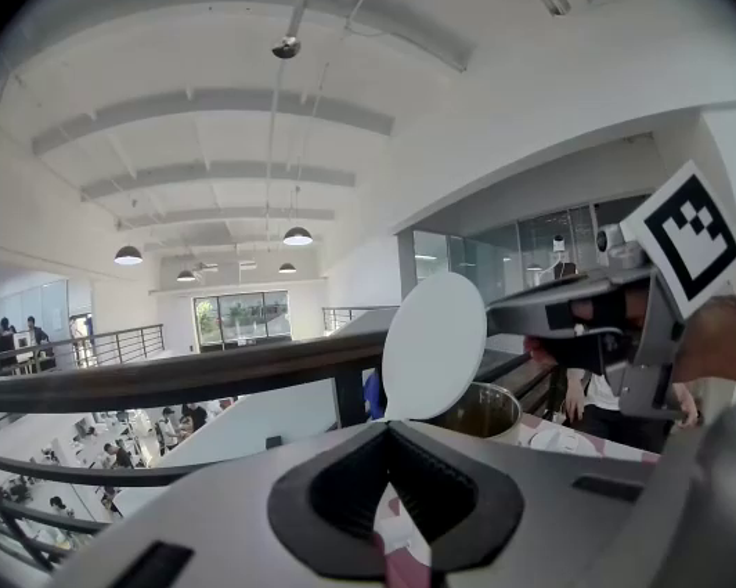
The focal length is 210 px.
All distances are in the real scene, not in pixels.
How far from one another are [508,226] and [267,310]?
622.0 centimetres

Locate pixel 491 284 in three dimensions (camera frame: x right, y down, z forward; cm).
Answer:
(237.3, -22.7, 364.3)

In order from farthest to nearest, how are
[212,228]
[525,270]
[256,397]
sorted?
[212,228] > [525,270] > [256,397]

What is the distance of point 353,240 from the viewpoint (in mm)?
4586

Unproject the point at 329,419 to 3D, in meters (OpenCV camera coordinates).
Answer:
(-0.392, 1.233, 1.829)

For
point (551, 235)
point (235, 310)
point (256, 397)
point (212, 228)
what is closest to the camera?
point (256, 397)

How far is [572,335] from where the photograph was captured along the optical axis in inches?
3.92

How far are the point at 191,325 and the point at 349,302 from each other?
16.247 ft

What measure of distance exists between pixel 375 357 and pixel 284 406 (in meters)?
1.73

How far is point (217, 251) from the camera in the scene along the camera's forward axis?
217.05 inches

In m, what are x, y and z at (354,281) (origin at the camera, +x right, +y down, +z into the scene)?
(-0.312, -0.297, 4.946)

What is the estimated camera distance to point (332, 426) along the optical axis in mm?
1804

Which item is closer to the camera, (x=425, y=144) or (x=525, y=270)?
(x=425, y=144)

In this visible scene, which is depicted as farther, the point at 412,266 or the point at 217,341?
the point at 217,341

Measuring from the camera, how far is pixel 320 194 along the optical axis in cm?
452.6

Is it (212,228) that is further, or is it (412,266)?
(212,228)

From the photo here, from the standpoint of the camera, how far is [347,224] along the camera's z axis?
15.628 ft

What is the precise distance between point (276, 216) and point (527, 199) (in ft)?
17.23

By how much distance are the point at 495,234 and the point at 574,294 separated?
13.740 feet

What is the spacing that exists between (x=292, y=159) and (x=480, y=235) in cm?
380.9

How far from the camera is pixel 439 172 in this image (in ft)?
6.87

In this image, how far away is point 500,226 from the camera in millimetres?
3274

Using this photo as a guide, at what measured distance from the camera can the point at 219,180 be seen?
10.490 feet
